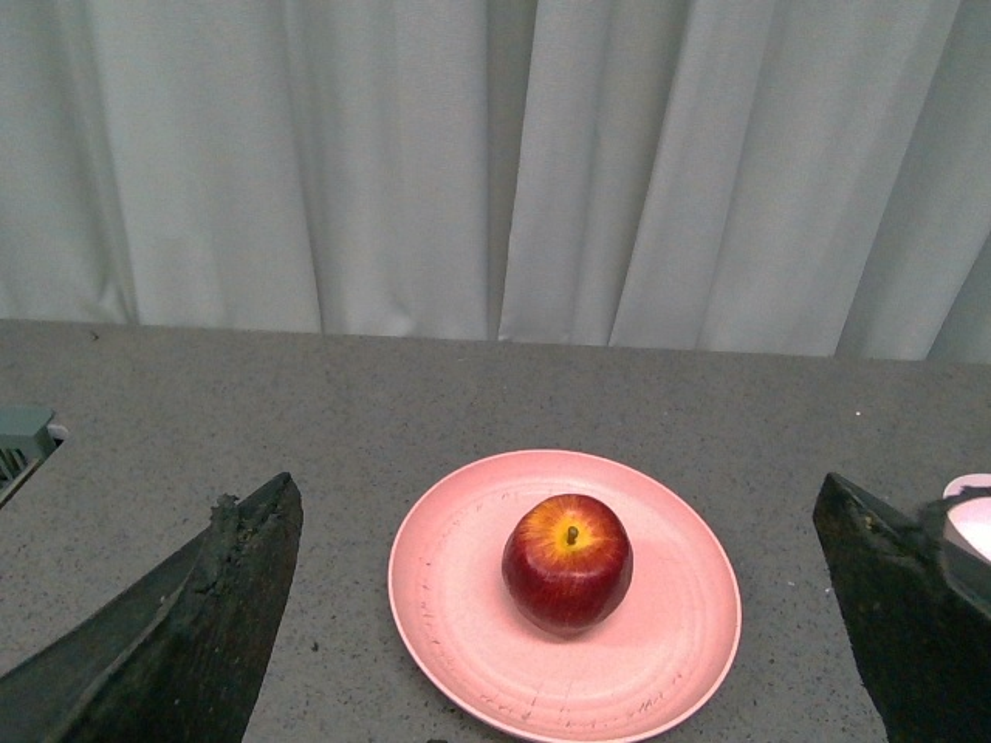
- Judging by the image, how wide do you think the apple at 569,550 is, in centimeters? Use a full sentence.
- The true width of the apple at 569,550 is 8 cm.
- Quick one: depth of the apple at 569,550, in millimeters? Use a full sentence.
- From the lens, the apple at 569,550 is about 359 mm away.
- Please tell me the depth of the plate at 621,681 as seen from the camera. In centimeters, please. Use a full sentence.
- The estimated depth of the plate at 621,681 from the camera is 37 cm.
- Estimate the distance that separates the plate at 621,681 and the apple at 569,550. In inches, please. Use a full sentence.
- The 3D distance between the plate at 621,681 and the apple at 569,550 comes to 3 in.
